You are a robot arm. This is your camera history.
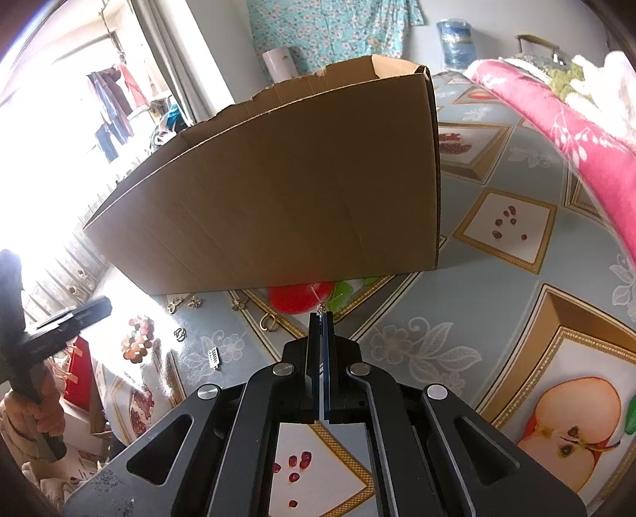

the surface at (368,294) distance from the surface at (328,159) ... 87 millimetres.
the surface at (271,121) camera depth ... 79 millimetres.
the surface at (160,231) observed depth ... 134 millimetres.
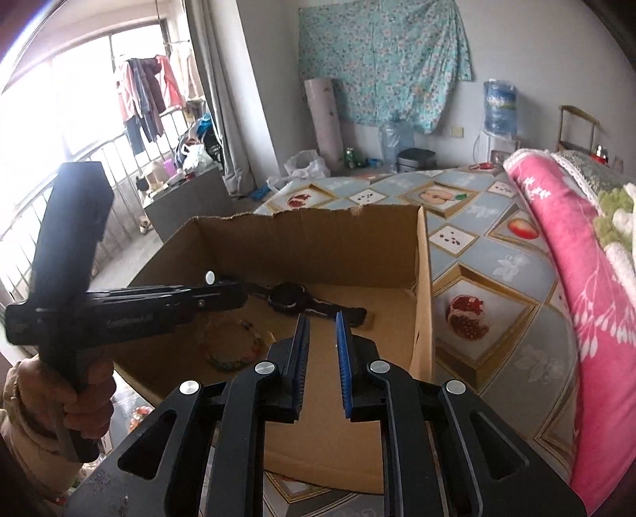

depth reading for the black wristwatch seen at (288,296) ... 299 millimetres.
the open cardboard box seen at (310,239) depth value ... 274 millimetres.
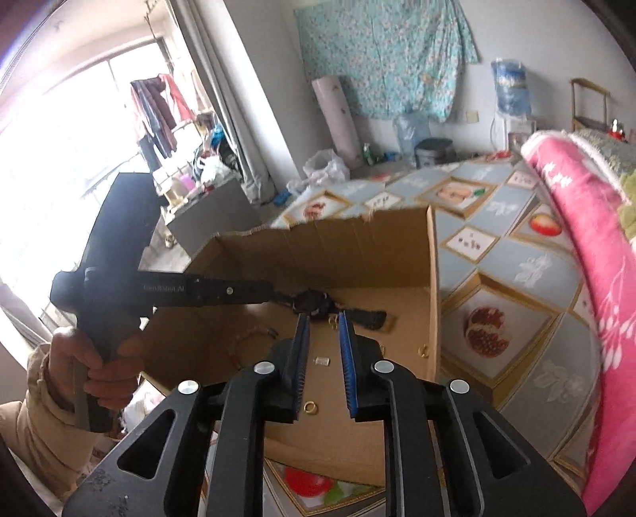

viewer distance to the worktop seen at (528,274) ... 219 millimetres.
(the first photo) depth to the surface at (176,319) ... 190 millimetres.
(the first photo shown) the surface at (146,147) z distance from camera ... 1867 millimetres.
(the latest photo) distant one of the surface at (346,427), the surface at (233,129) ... The surface at (233,129).
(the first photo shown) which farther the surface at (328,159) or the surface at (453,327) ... The surface at (453,327).
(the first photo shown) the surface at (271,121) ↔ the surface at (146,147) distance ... 2826 millimetres.
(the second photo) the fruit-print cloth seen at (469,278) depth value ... 266 millimetres.
